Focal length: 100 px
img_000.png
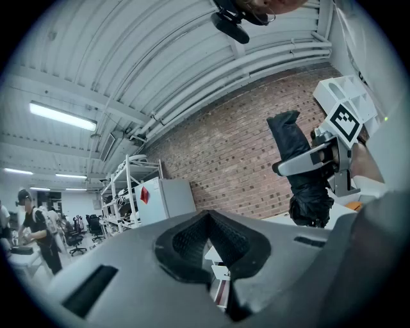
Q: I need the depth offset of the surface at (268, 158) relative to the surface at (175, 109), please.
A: -0.36 m.
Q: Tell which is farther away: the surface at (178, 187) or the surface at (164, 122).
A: The surface at (164, 122).
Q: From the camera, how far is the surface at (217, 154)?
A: 1.31 m.
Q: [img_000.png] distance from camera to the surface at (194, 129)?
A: 1.52 m.
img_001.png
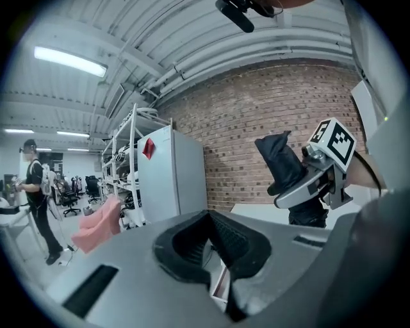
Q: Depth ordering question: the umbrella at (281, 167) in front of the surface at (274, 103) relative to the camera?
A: Yes.
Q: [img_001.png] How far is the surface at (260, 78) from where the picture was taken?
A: 0.88 m.
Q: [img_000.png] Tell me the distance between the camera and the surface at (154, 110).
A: 1.62 m.
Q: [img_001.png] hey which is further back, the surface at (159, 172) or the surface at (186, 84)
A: The surface at (186, 84).
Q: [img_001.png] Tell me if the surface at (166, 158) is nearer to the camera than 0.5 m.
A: No.
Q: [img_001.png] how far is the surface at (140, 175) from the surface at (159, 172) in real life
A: 0.31 m.
